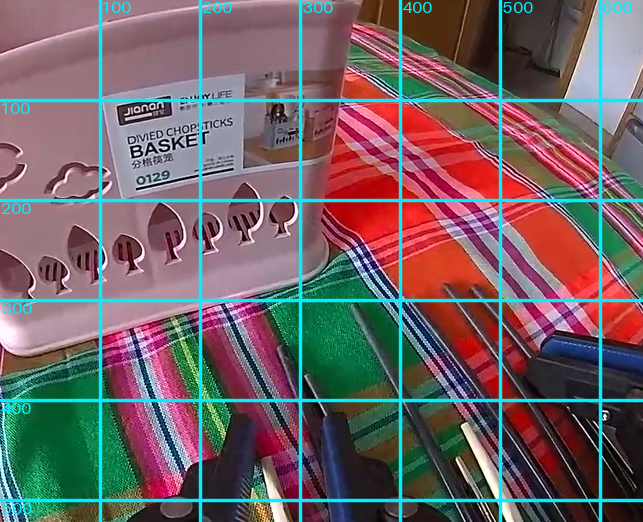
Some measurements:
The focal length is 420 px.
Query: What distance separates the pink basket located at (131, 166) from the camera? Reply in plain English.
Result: It's about 10.4 centimetres away.
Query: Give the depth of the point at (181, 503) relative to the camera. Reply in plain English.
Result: 6.7 centimetres or so.
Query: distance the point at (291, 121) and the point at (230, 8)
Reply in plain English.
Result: Somewhere around 3.9 centimetres.
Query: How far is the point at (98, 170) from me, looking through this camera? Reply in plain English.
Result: The depth is 10.0 centimetres.
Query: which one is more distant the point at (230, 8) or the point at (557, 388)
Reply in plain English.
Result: The point at (557, 388) is further away.
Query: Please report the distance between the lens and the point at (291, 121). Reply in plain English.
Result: The camera is 11.7 centimetres from the point at (291, 121).
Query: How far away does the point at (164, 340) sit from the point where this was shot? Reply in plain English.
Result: 13.4 centimetres.
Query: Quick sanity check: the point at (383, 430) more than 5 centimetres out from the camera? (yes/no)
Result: Yes
